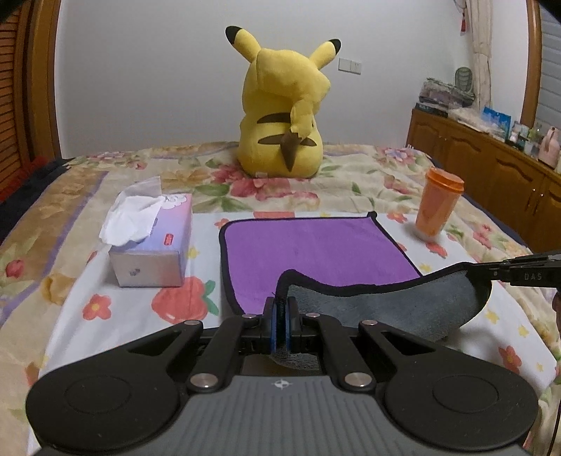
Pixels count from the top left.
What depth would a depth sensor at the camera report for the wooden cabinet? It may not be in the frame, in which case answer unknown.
1089 mm, roughly.

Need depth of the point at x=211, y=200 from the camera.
That's 542 mm.

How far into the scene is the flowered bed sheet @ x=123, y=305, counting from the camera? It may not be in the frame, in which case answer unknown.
About 261 mm.

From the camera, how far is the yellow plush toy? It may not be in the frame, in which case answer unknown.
Roughly 599 mm from the viewpoint.

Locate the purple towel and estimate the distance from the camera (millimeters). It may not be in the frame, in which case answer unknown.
x=316, y=251, 389 mm

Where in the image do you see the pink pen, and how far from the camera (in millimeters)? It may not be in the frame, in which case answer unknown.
unknown

